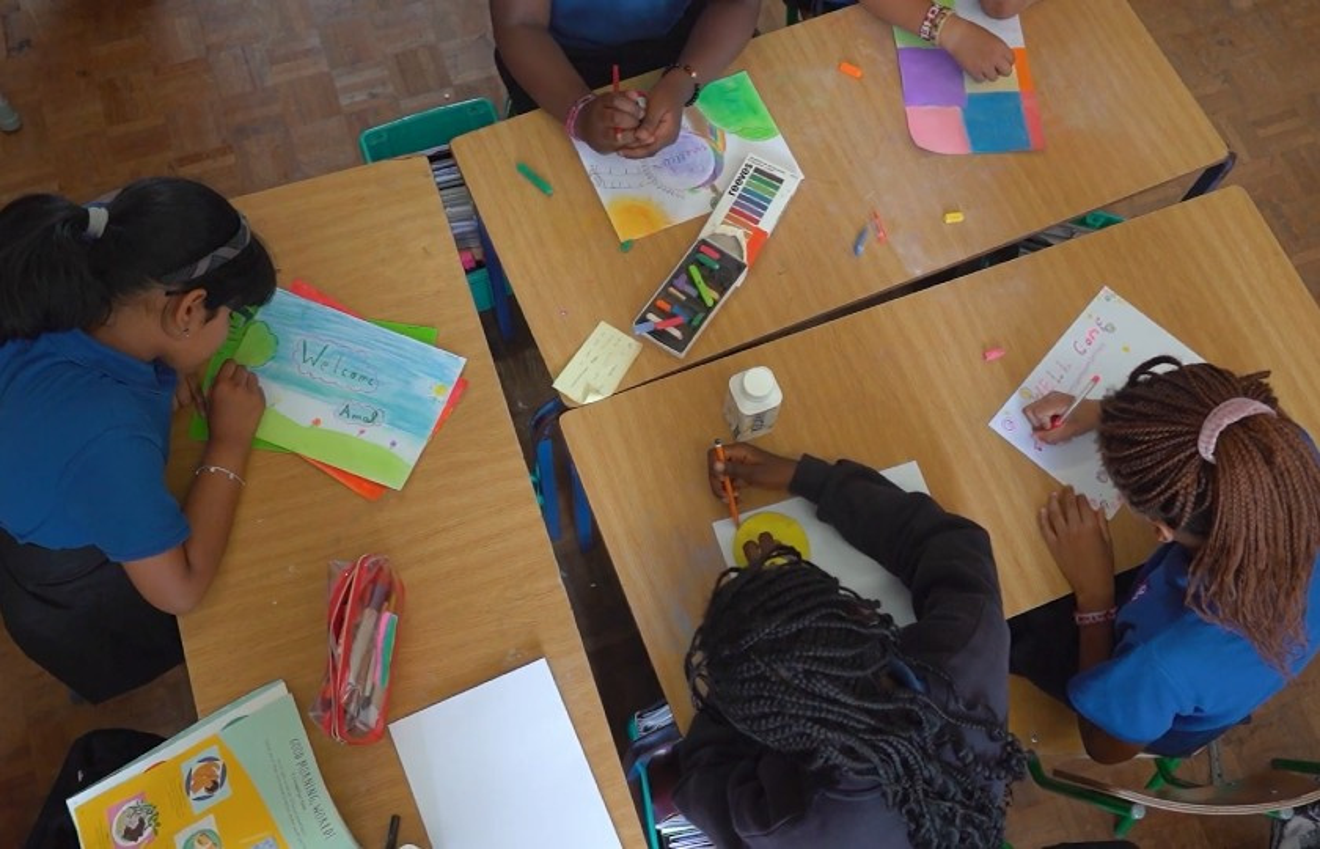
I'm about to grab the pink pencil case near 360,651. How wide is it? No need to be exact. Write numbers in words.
Nine centimetres
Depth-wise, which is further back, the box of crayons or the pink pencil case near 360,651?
The box of crayons
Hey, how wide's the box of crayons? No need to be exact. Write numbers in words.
Nine centimetres
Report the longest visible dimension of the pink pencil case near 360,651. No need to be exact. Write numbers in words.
Twenty-five centimetres
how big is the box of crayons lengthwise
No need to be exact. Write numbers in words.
Thirty-four centimetres
